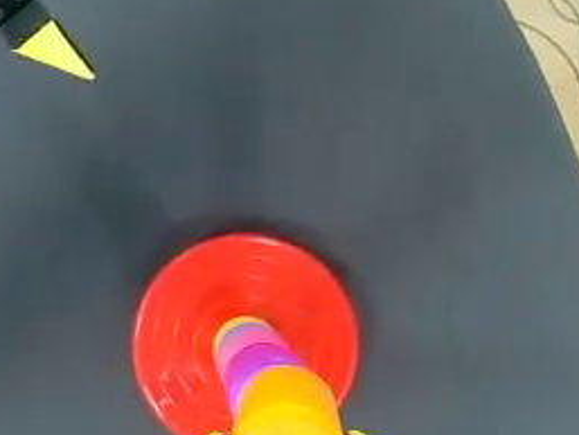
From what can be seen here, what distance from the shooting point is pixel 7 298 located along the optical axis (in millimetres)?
337

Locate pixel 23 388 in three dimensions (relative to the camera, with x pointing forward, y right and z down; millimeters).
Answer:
(326, -218, 133)

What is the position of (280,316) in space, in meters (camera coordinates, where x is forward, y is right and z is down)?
(0.342, -0.007, 0.072)

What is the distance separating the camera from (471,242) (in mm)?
399

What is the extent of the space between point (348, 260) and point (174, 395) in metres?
0.172

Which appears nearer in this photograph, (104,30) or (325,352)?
(325,352)

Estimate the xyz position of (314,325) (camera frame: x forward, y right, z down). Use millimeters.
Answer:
(345, 18, 79)

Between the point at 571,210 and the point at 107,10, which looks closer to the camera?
the point at 107,10

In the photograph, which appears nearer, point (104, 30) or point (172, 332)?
point (172, 332)

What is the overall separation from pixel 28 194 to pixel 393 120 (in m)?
0.316

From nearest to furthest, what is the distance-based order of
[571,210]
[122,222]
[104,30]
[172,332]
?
[172,332] → [122,222] → [104,30] → [571,210]

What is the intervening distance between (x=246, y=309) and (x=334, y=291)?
2.63 inches

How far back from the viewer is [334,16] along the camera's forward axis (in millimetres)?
417

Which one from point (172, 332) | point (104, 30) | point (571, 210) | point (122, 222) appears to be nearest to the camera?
point (172, 332)

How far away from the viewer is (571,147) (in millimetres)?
433

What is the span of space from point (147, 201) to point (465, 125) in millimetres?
288

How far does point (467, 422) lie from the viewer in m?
0.372

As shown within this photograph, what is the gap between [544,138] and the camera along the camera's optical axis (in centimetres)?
42.9

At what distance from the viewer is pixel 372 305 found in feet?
1.237

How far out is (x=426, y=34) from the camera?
1.403ft

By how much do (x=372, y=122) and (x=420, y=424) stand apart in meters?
0.263

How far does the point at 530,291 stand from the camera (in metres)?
0.400

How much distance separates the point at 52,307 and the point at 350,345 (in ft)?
0.774
